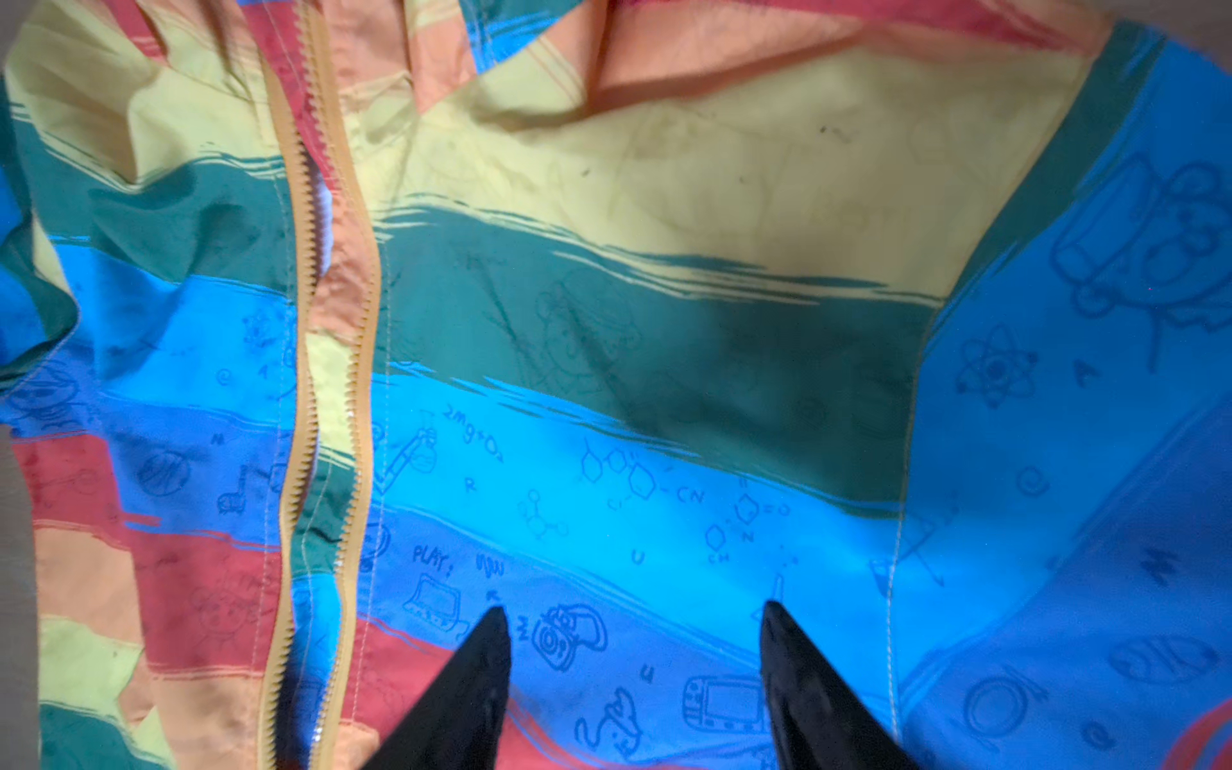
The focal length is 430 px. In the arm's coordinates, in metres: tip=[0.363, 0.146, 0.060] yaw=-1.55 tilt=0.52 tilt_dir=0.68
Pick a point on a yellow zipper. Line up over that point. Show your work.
Yellow zipper: pixel (305, 401)
Going straight down, the gripper lands at: (663, 541)
Gap right in the picture ≈ -0.156 m
Gap up in the picture ≈ 0.036 m
Picture right, in the arm's axes = (cos(yaw), sin(yaw)) = (cos(-1.55), sin(-1.55)) = (0.021, -1.000)
Picture up, in the arm's axes = (-sin(yaw), cos(yaw)) = (1.000, 0.021)
Move = gap right * picture right + gap up * picture up = -0.156 * (0.021, -1.000) + 0.036 * (1.000, 0.021) = (0.033, 0.157) m
Goal = tip + move = (0.363, 0.146) + (0.033, 0.157) = (0.396, 0.303) m
Length of the move = sqrt(0.033^2 + 0.157^2) = 0.160 m
Lined up to begin with (within 0.02 m)? 0.160 >= 0.02, so no
